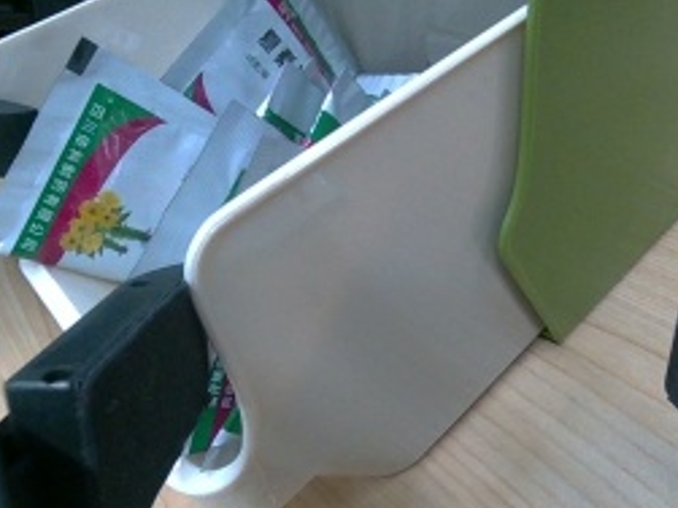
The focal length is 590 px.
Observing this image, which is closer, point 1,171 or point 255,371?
point 255,371

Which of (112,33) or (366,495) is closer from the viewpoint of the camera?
(366,495)

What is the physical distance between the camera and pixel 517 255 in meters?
0.142

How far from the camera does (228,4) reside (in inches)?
8.02

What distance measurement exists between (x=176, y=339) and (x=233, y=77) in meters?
0.138

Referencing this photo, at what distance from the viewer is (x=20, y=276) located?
0.285 metres

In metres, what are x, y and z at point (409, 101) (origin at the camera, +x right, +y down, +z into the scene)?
(0.011, -0.024, 0.093)

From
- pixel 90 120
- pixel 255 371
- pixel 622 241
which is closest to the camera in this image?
pixel 255 371

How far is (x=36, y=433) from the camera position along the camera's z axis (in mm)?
65

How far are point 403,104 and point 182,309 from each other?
0.046 metres

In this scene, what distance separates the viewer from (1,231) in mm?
162

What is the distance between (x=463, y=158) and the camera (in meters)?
0.123

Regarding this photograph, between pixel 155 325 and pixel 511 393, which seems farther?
pixel 511 393

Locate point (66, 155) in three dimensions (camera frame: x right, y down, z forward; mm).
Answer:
(-74, -27, 165)

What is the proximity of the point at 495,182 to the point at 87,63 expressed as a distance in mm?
115

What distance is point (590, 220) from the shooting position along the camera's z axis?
16.3 centimetres

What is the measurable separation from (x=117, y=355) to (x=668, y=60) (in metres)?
0.158

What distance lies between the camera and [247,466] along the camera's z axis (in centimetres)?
10.9

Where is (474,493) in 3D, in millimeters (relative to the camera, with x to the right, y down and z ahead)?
(38, 67, 160)

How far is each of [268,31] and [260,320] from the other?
14.4cm

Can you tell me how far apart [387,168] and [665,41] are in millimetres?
104

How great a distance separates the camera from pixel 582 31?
4.77 inches

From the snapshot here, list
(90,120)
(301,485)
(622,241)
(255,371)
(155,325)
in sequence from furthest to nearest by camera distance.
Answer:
(622,241) → (90,120) → (301,485) → (255,371) → (155,325)
